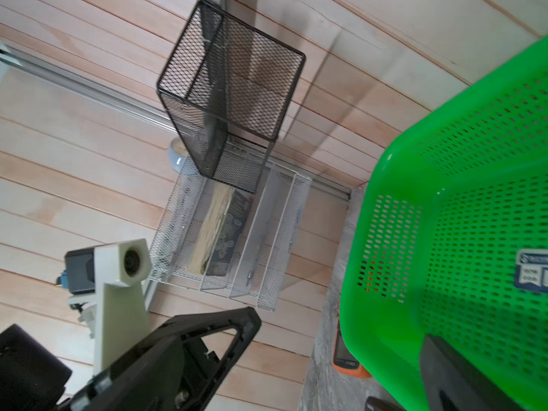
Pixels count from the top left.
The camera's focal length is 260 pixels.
fingers-to-orange multimeter vertical offset, gripper frame:
Down by 11.7 inches.
forward distance from fingertips along the approach axis to the green basket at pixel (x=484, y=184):
9.1 inches.
the orange multimeter left or right of hand:
Right.
required lateral move for the green basket:
Right.
remaining stroke from fingertips to the orange multimeter:
7.6 inches.
